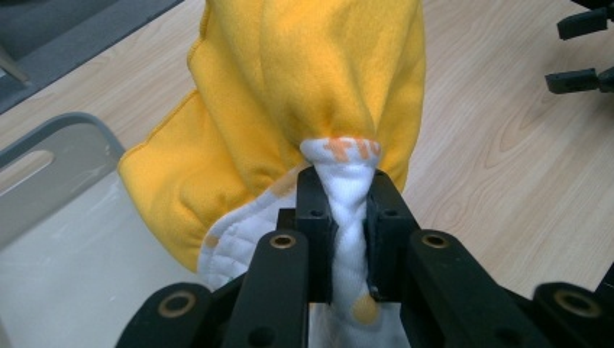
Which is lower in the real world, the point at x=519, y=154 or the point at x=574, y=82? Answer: The point at x=519, y=154.
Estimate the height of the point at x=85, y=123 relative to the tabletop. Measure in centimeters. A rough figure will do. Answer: About 8 centimeters.
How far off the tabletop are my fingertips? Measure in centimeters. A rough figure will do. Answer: About 20 centimeters.
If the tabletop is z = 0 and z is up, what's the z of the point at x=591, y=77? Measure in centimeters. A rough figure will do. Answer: About 6 centimeters.
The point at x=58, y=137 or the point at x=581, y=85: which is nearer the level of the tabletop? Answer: The point at x=581, y=85.
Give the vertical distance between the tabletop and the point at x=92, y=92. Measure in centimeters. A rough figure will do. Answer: About 0 centimeters.
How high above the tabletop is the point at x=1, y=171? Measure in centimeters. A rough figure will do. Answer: About 6 centimeters.
